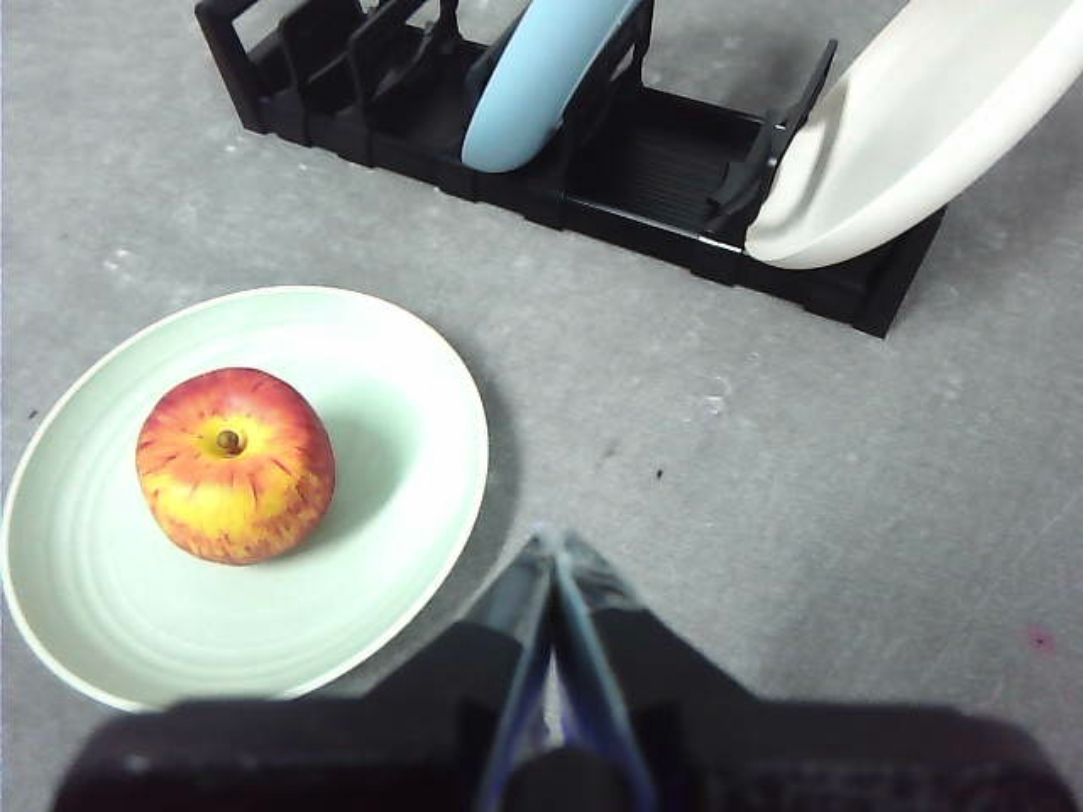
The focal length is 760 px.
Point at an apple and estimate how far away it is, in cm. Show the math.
Location: (234, 462)
Opposite edges: (200, 376), (272, 557)
Size in the image = sqrt((272 - 200)**2 + (557 - 376)**2) = 195 px
Actual size ~ 7.3 cm
Distance = focal length * actual size / size in the image = 760 * 7.3 / 195 = 28.5 cm
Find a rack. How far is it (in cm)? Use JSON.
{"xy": [660, 178], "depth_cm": 43.8}
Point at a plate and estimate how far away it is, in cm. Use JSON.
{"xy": [398, 440], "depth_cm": 35.1}
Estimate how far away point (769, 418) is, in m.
0.35
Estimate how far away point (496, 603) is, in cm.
10.1
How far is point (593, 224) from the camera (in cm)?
41.2
